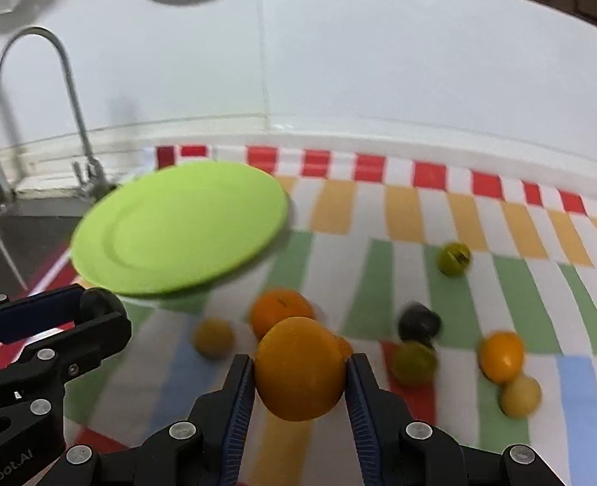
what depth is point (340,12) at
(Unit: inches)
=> Approximately 13.1 inches.
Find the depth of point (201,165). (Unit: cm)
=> 41.0 centimetres from the camera.
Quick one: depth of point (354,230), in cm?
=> Somewhere near 32.8 centimetres.
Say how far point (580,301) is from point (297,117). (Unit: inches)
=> Somewhere around 14.7 inches.
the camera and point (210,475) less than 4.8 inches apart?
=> Yes.
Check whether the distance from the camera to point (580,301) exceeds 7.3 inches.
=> Yes.
